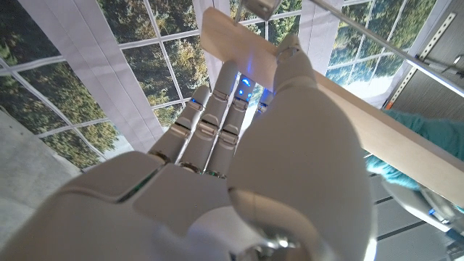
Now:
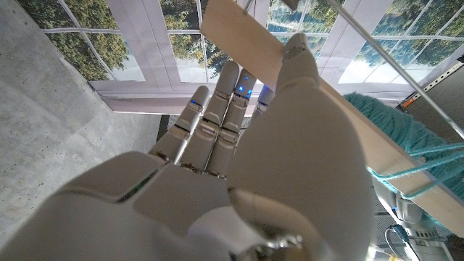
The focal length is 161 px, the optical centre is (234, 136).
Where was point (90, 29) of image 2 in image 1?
[80, 123]
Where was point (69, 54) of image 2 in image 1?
[62, 149]
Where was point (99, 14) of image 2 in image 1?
[89, 109]
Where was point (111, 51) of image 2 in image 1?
[101, 136]
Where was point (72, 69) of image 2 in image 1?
[64, 161]
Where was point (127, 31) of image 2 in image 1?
[115, 116]
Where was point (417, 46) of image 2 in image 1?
[371, 65]
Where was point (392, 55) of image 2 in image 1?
[353, 76]
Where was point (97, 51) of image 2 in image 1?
[88, 140]
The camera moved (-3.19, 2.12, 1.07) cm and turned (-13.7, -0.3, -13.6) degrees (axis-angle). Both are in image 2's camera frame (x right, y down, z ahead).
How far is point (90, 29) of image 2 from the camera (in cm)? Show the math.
In image 1: (80, 123)
Lens distortion: small, but non-square pixels can throw off triangulation
Depth by eye ≈ 52.3 cm
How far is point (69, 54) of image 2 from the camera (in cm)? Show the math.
In image 1: (62, 149)
Lens distortion: small, but non-square pixels can throw off triangulation
Depth by eye ≈ 58.4 cm
